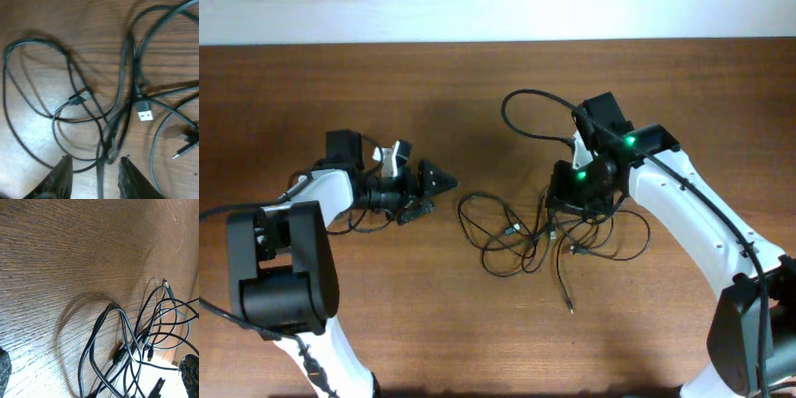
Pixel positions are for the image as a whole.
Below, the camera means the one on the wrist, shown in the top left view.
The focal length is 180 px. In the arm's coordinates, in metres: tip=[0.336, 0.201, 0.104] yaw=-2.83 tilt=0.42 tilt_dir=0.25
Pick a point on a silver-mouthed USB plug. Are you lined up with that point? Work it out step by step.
Silver-mouthed USB plug: pixel (144, 115)
Going straight down, the gripper lands at: (141, 94)
Gap right in the image ≈ 0.006 m
Gap up in the image ≈ -0.023 m
Image right, in the arm's axes = (cos(yaw), sin(yaw)) = (cos(-2.83), sin(-2.83)) = (-0.952, -0.307)
Image up, in the arm's axes = (-sin(yaw), cos(yaw)) = (0.307, -0.952)
Move = gap right × image right + gap up × image up = 0.006 × (-0.952, -0.307) + (-0.023) × (0.307, -0.952) = (-0.013, 0.020) m
New position = tip + move = (0.336, 0.201) + (-0.013, 0.020) = (0.323, 0.221) m
Distance to move = √((-0.013)² + 0.020²) = 0.024 m
Lined up (within 0.02 m)? 0.024 ≥ 0.02, so no
